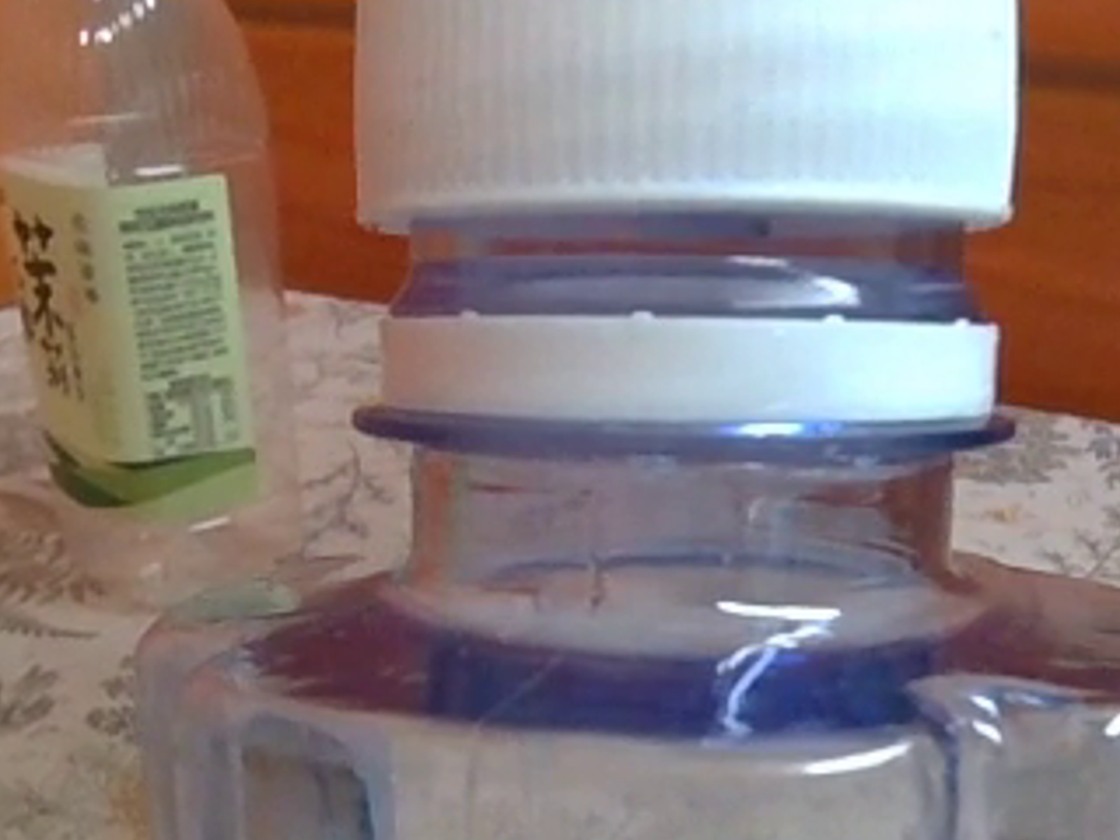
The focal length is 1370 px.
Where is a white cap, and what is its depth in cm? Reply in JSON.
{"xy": [649, 40], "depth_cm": 5.7}
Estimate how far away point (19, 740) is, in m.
0.325
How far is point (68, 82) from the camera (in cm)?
32.7
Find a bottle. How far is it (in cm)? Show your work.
Position in the image: (127, 110)
Opposite edges: (0, 203), (267, 173)
Size in pixels = sqrt((267 - 0)**2 + (203 - 173)**2) = 269 px
True size ~ 6.6 cm
Depth = focal length * true size / size in pixels = 1370 * 6.6 / 269 = 33.6 cm
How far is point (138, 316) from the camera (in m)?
0.339
